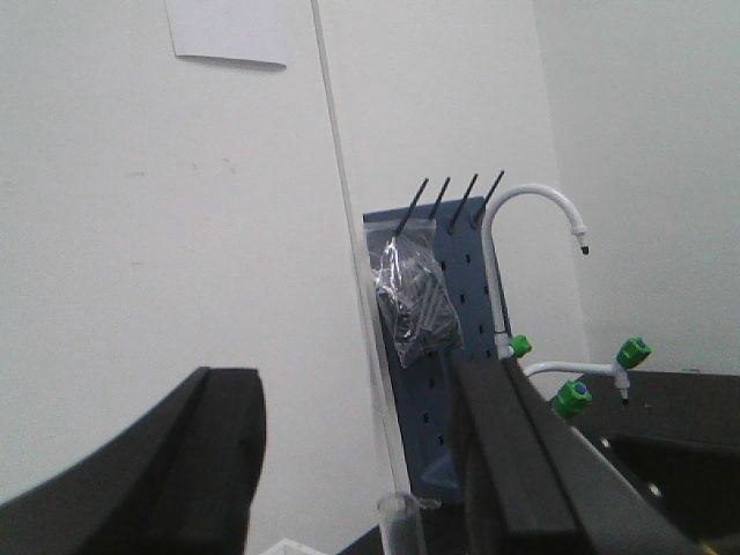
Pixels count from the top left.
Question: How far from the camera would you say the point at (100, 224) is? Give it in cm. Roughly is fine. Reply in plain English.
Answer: Looking through the camera, the point at (100, 224) is about 74cm away.

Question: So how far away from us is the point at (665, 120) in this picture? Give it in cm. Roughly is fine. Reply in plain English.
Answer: The camera is separated from the point at (665, 120) by 141cm.

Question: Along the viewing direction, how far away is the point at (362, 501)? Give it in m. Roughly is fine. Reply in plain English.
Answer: Looking through the camera, the point at (362, 501) is about 1.02m away.

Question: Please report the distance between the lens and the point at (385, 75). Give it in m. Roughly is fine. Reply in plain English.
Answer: The point at (385, 75) sits 1.14m from the camera.

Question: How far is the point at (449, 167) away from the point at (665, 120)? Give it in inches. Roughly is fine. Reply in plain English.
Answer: A straight line from the point at (449, 167) to the point at (665, 120) would be 23in long.

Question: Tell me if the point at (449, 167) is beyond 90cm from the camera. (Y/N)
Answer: Y.

